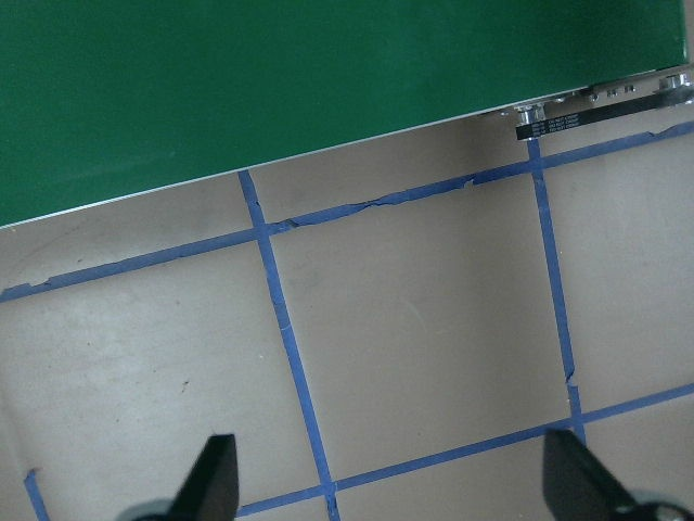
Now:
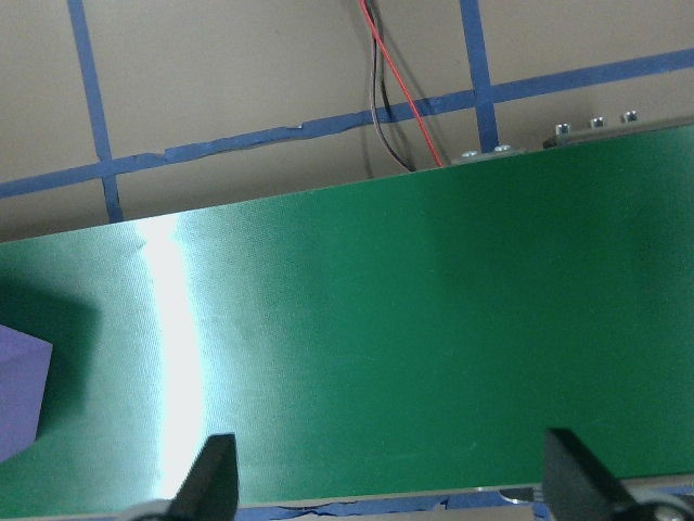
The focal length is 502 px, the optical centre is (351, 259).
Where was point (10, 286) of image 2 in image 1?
out of view
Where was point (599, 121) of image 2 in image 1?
out of view
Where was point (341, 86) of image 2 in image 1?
out of view
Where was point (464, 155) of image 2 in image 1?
out of view
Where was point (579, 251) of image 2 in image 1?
out of view
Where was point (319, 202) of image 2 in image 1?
out of view
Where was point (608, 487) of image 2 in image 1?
on the gripper
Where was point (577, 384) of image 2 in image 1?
[575, 21]
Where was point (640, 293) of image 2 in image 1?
out of view
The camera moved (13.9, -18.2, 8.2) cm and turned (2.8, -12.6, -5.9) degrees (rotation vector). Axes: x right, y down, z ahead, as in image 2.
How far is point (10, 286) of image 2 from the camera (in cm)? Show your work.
Same point in image 1: out of view, so can't triangulate
Depth by eye ≈ 26.1 cm
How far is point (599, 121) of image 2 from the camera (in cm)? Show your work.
Same point in image 1: out of view, so can't triangulate
Depth by eye ≈ 27.5 cm
